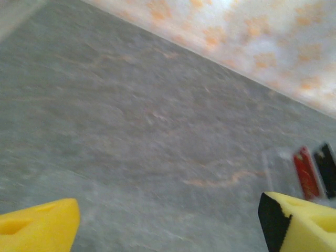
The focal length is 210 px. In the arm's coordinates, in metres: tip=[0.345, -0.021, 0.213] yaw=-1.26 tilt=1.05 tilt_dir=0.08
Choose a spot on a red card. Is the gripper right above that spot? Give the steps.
Red card: at (306, 172)
Spot straight below the gripper: (109, 234)
Error right in the image: about 0.318 m
Error up in the image: about 0.100 m
Image right, in the arm's axes = (cos(yaw), sin(yaw)) = (cos(-1.26), sin(-1.26)) = (0.306, -0.952)
Image up, in the arm's axes = (-sin(yaw), cos(yaw)) = (0.952, 0.306)
Move = error right * image right + error up * image up = 0.318 * (0.306, -0.952) + 0.100 * (0.952, 0.306) = (0.193, -0.272) m
Target = tip + move = (0.345, -0.021) + (0.193, -0.272) = (0.538, -0.293) m
Distance to move = sqrt(0.193^2 + (-0.272)^2) = 0.334 m
Lined up (within 0.02 m)? 0.334 >= 0.02, so no
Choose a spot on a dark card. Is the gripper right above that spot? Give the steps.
Dark card: at (326, 168)
Spot straight below the gripper: (109, 234)
Error right in the image: about 0.332 m
Error up in the image: about 0.099 m
Image right, in the arm's axes = (cos(yaw), sin(yaw)) = (cos(-1.26), sin(-1.26)) = (0.306, -0.952)
Image up, in the arm's axes = (-sin(yaw), cos(yaw)) = (0.952, 0.306)
Move = error right * image right + error up * image up = 0.332 * (0.306, -0.952) + 0.099 * (0.952, 0.306) = (0.196, -0.286) m
Target = tip + move = (0.345, -0.021) + (0.196, -0.286) = (0.541, -0.307) m
Distance to move = sqrt(0.196^2 + (-0.286)^2) = 0.347 m
Lined up (within 0.02 m)? 0.347 >= 0.02, so no
